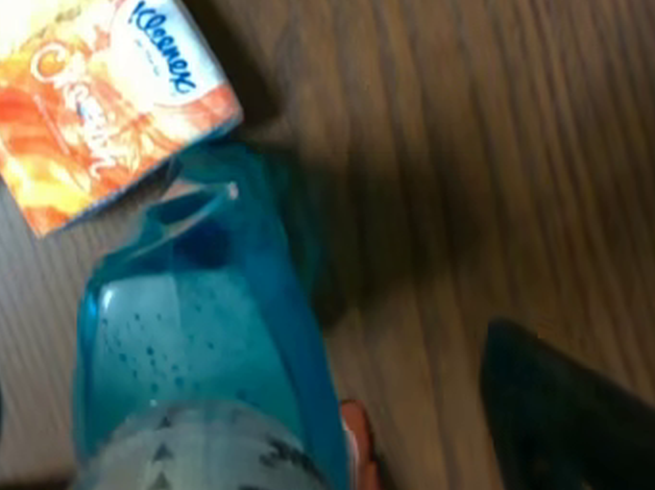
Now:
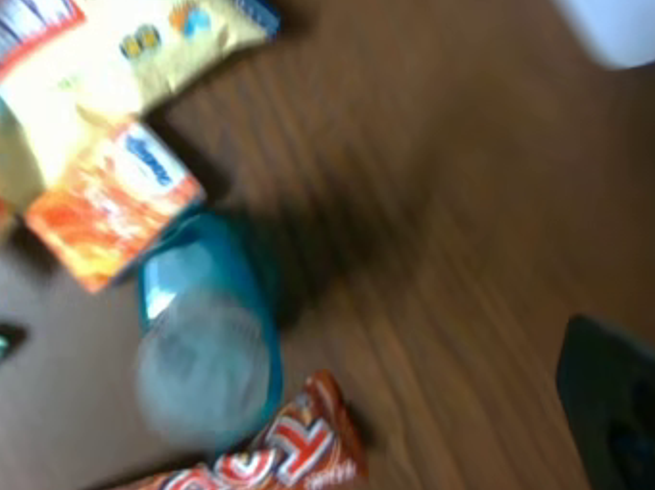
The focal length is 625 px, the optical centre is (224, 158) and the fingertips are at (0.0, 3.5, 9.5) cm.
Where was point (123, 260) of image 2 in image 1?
[94, 196]
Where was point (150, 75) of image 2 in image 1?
out of view
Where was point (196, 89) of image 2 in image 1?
out of view
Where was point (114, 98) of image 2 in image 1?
out of view
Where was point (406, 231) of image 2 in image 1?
[528, 235]
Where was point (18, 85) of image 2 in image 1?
out of view
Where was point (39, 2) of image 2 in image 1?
out of view
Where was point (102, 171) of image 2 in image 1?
[89, 50]
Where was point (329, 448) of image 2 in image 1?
out of view
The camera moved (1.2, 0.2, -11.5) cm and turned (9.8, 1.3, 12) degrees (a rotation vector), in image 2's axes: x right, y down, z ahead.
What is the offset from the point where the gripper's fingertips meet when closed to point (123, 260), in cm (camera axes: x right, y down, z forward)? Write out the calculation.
Match in image 1: (94, 196)
Lens distortion: small
With the camera's turn undone = (94, 196) rotated by (-9.8, -1.3, -12) degrees = (98, 334)
Parallax in y = 334 − 260 = 74 px
Pixels from centre = 334 − 158 = 176 px
Depth = (focal length × move down − pixels from centre × move ahead) ÷ parallax = (625 × 0.2 − 176 × (-11.5)) ÷ 74 = (125 − (-2024)) ÷ 74 = 2149 ÷ 74 = 29.0 cm
Right of the camera = (x − centre x) × depth ÷ focal length = (123 − 224) × 29.0 ÷ 625 = -4.7 cm
Down from the camera = (y − centre y) × depth ÷ focal length = (260 − 158) × 29.0 ÷ 625 = 4.7 cm
From the fingertips = (right, down, depth) − fingertips = (-4.7, 4.7, 29.0) − (0.0, 3.5, 9.5) = (-4.7, 1.2, 19.5) cm
Between the fingers? no
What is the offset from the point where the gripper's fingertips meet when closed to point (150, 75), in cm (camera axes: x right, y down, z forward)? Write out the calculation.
Match in image 1: out of view, so can't triangulate
Estimated depth ≈ 29.3 cm
Right of the camera = (x − centre x) × depth ÷ focal length = (150 − 224) × 29.3 ÷ 625 = -3.5 cm
Down from the camera = (y − centre y) × depth ÷ focal length = (75 − 158) × 29.3 ÷ 625 = -3.9 cm
From the fingertips = (right, down, depth) − fingertips = (-3.5, -3.9, 29.3) − (0.0, 3.5, 9.5) = (-3.5, -7.4, 19.8) cm
Between the fingers? no
